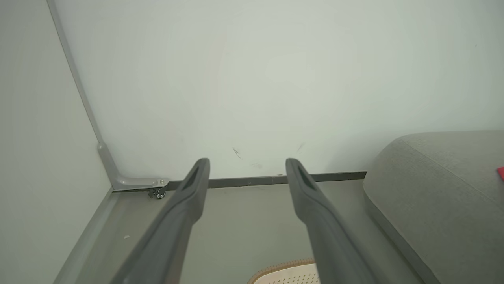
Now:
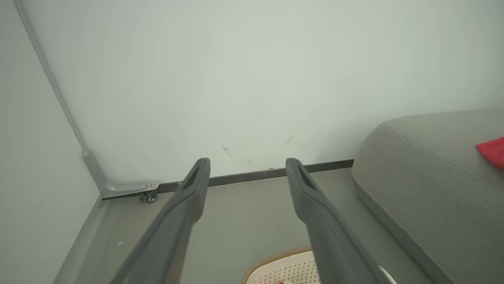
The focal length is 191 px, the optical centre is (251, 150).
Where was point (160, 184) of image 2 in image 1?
[169, 182]
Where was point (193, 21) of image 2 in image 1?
[215, 24]
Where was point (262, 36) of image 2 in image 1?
[282, 42]
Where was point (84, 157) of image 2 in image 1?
[99, 149]
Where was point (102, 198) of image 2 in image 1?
[113, 191]
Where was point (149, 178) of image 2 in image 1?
[160, 174]
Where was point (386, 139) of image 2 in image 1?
[401, 154]
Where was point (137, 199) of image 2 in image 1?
[146, 194]
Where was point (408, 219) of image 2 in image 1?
[420, 239]
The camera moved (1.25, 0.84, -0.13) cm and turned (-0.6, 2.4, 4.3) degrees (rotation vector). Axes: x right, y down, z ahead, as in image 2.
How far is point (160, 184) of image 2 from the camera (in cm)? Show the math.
In image 1: (169, 182)
Lens distortion: small
Without the rotation = (169, 182) rotated by (0.6, -2.4, -4.3) degrees = (162, 187)
Disparity in y = 187 - 184 = 3 px, too small to triangulate
Depth by eye ≈ 82.7 cm
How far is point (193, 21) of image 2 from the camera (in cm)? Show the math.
In image 1: (215, 24)
Lens distortion: small
Without the rotation = (215, 24) rotated by (0.6, -2.4, -4.3) degrees = (197, 23)
Disparity in x = 197 - 193 = 4 px, too small to triangulate
Depth by eye ≈ 56.4 cm
